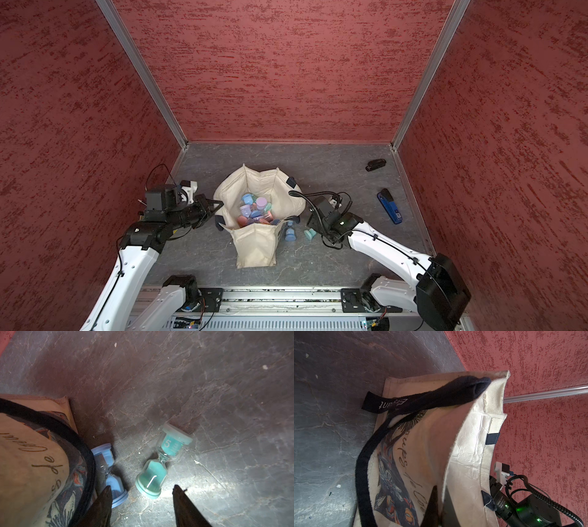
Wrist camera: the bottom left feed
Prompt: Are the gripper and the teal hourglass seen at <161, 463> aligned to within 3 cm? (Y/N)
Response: N

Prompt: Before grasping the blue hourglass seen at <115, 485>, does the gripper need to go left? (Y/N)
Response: Y

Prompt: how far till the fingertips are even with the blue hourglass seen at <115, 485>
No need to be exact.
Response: 8 cm from the fingertips.

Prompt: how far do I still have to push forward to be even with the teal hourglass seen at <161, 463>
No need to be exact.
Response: Estimated 7 cm.

